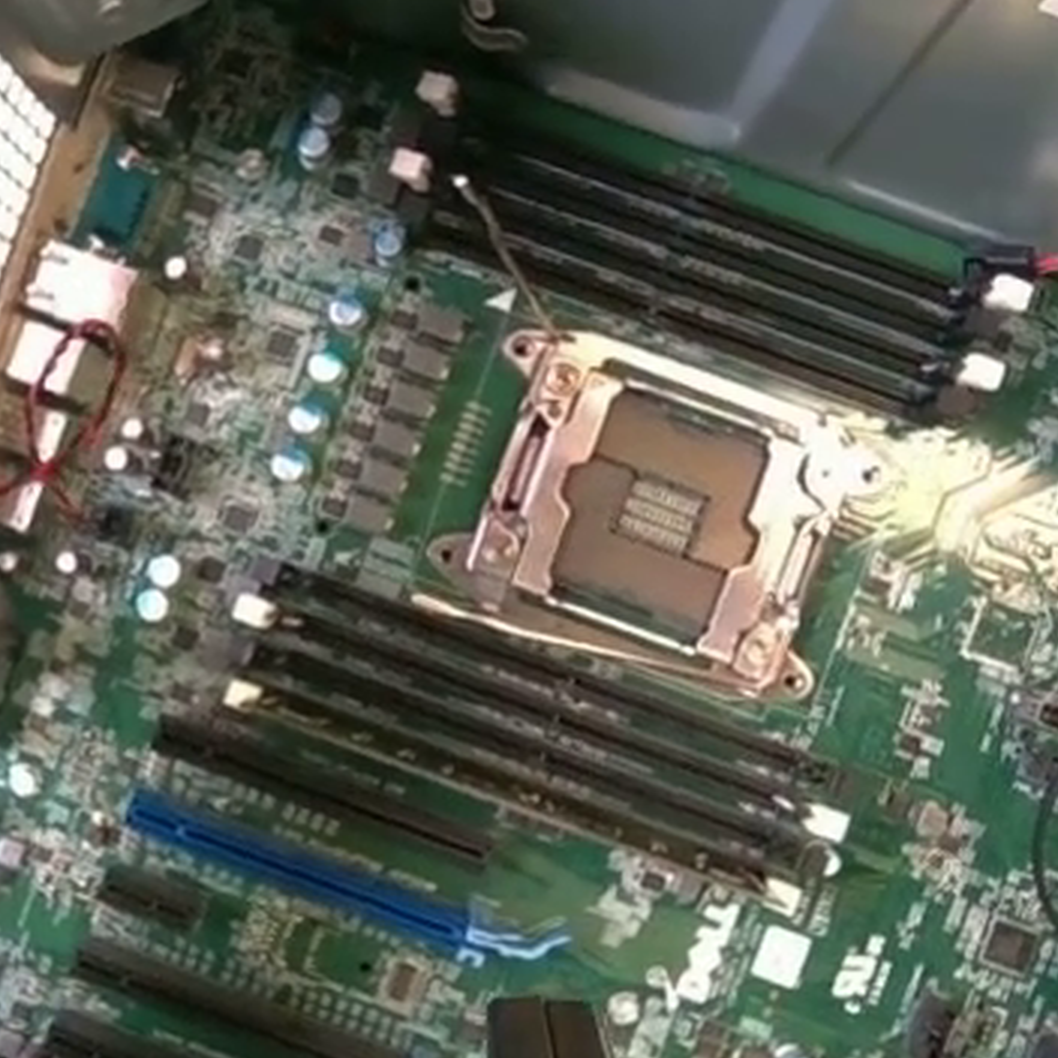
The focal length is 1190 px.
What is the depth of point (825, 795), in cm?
28.5
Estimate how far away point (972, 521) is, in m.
0.297
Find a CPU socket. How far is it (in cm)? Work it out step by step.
Position in the image: (656, 509)
Opposite edges: (504, 463), (812, 565)
Apparent size = √((812 - 504)² + (565 - 463)²) = 324 px
Real size ≈ 8.1 cm
Depth = focal length · real size / apparent size = 1190 · 8.1 / 324 = 29.8 cm
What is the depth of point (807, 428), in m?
0.298
